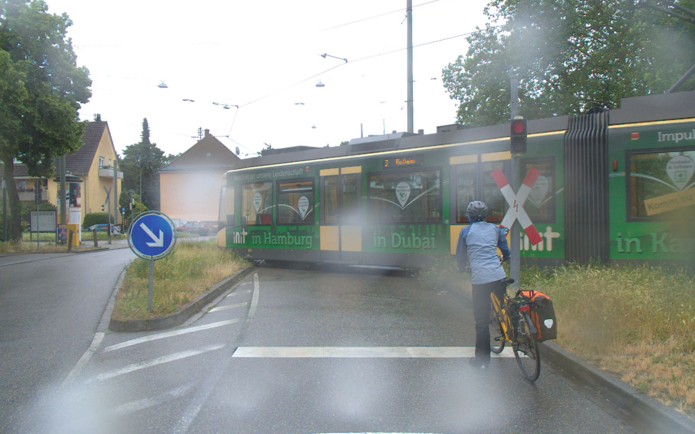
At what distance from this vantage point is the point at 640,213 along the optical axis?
35.1ft

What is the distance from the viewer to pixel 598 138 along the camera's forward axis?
36.5 ft

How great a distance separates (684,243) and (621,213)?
1.14m

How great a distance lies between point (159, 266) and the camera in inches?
527

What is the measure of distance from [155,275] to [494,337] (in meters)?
8.53

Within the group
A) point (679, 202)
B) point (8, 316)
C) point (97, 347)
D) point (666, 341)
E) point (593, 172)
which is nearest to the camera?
point (666, 341)

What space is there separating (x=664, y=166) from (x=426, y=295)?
4.84 meters

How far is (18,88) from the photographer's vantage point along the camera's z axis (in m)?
22.8

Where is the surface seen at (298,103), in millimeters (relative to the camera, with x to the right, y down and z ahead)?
(-1978, -4409, 24051)

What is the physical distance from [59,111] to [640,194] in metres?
25.4

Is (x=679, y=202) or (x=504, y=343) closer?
(x=504, y=343)

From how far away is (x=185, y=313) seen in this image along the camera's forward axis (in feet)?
28.0

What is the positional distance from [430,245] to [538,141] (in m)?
3.36

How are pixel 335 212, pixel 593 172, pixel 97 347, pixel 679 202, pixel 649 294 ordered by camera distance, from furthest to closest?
1. pixel 335 212
2. pixel 593 172
3. pixel 679 202
4. pixel 97 347
5. pixel 649 294

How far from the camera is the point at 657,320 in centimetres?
656

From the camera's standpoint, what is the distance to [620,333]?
648cm

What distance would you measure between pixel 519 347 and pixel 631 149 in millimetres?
6981

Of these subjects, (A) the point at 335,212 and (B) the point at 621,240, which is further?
(A) the point at 335,212

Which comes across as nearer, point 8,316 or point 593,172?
point 8,316

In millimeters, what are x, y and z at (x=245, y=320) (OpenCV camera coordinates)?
(-1495, 1436, 8665)

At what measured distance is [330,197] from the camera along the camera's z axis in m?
16.7

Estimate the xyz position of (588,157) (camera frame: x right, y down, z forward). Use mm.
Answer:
(4605, -1078, 11228)

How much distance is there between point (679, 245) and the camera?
10.4 m
